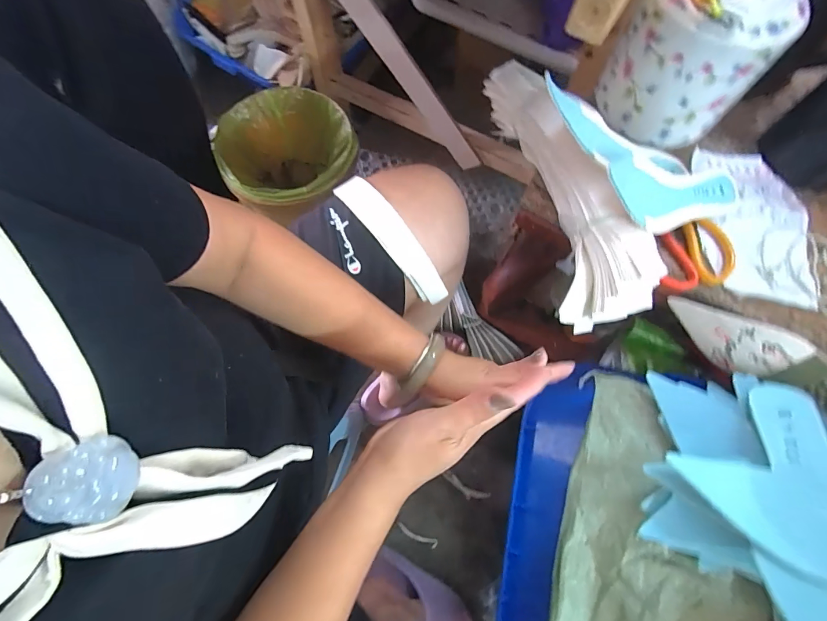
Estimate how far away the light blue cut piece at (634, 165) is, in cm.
40.3
